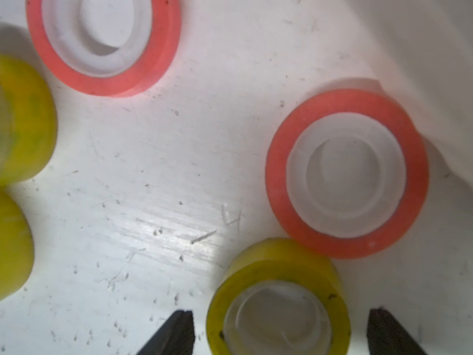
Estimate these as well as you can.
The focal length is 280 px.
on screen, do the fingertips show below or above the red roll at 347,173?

below

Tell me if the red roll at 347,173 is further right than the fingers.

yes

